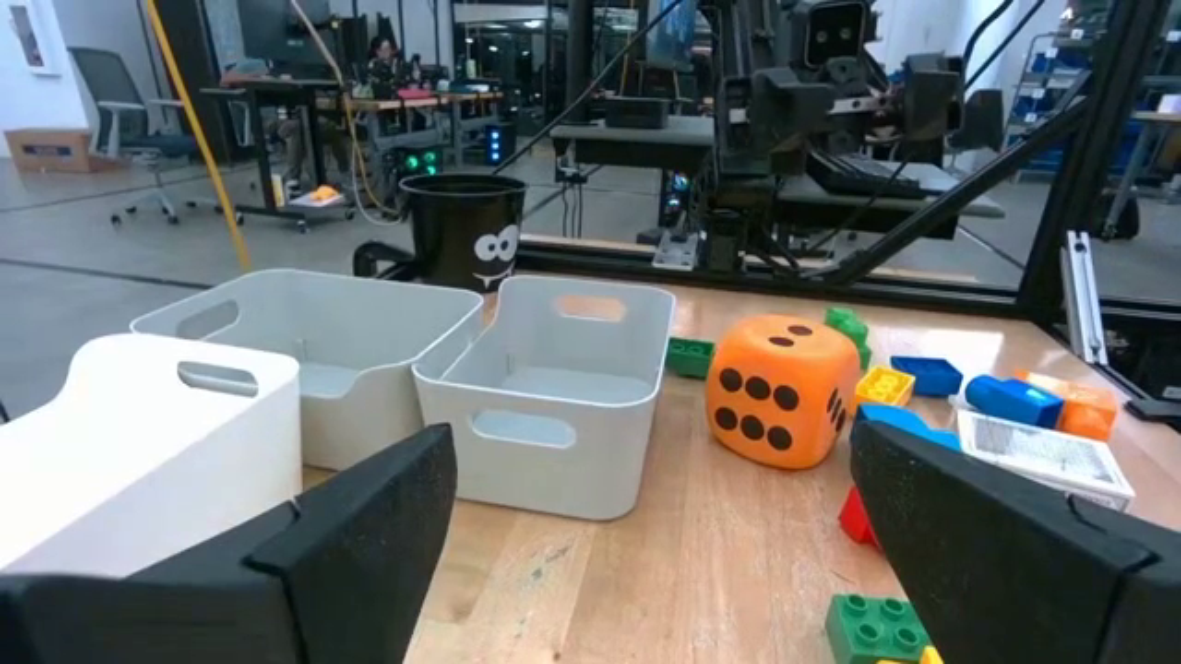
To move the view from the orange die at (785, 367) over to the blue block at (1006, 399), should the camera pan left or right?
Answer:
right
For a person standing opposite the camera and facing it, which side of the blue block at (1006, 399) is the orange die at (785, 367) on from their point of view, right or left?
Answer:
right
